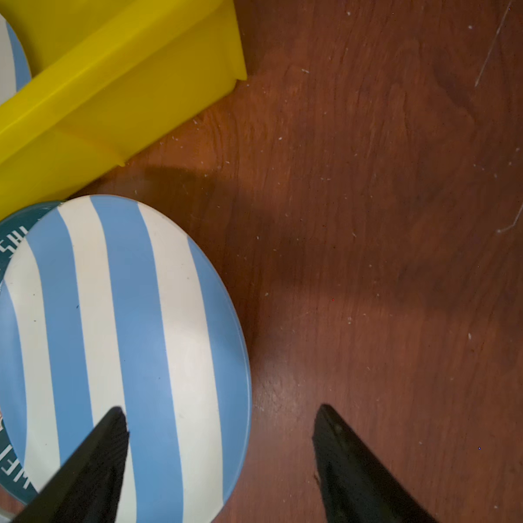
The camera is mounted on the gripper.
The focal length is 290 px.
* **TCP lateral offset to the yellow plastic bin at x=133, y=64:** 34 millimeters left
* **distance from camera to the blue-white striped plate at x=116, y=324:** 186 millimeters
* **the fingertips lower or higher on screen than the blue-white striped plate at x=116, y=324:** Lower
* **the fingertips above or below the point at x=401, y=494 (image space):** Above
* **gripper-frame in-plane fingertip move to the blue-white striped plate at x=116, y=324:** 63 millimeters left and 32 millimeters down
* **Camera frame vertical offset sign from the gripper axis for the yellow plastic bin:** Up
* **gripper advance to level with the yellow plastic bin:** 84 millimeters
